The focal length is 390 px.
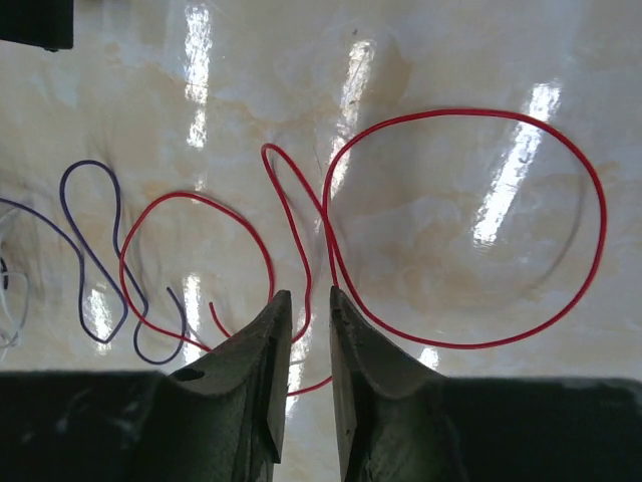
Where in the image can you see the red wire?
(471, 110)

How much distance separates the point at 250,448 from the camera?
0.083 m

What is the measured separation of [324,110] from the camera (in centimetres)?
14.2

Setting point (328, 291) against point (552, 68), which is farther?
point (328, 291)

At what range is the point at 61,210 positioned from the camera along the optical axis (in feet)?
0.642

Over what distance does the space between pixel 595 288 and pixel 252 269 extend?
14.0 cm

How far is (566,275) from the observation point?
0.148 meters

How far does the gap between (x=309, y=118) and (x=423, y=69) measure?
4.3cm

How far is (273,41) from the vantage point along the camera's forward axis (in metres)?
0.136

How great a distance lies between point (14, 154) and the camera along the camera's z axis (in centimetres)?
18.7

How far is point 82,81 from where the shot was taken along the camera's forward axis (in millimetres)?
161

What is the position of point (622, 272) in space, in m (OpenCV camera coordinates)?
(0.110, 0.010, 0.142)

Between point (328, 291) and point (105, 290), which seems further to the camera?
point (105, 290)

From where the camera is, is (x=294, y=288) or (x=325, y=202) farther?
(x=294, y=288)

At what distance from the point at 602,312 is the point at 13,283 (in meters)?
0.304

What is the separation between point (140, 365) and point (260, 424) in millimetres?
169

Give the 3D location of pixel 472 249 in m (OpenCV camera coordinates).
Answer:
(0.059, 0.002, 0.152)

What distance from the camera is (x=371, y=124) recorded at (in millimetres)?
141
